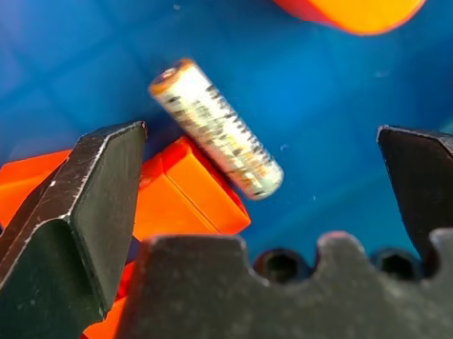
**I need the length of the battery.
1) 0.05 m
2) 0.15 m
3) 0.03 m
4) 0.09 m**
1) 0.05 m

**Does the battery surpass 0.03 m in width?
1) No
2) Yes**
1) No

**Give me the range from the camera to the battery.
1) 0.07 m
2) 0.10 m
3) 0.15 m**
2) 0.10 m

